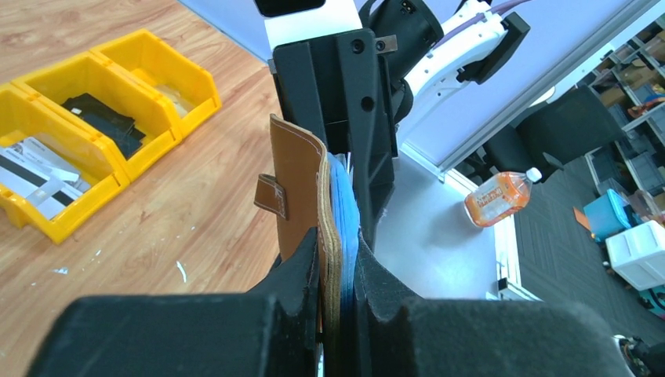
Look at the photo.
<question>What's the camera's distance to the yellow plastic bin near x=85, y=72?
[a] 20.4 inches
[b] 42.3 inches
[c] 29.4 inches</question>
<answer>[a] 20.4 inches</answer>
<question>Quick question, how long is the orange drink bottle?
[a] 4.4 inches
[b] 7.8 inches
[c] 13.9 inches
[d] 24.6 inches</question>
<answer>[b] 7.8 inches</answer>
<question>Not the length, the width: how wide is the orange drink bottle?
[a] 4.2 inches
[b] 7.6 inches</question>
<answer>[a] 4.2 inches</answer>
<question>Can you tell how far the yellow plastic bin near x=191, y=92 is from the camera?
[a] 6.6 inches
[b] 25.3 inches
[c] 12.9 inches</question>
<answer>[b] 25.3 inches</answer>
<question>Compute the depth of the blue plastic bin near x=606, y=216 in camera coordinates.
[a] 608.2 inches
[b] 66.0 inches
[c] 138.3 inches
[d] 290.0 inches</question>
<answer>[c] 138.3 inches</answer>
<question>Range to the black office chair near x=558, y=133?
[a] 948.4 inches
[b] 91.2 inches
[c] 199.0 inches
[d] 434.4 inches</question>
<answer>[b] 91.2 inches</answer>
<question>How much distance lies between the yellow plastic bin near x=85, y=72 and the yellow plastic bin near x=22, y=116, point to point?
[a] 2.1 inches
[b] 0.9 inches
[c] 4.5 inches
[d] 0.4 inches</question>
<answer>[c] 4.5 inches</answer>
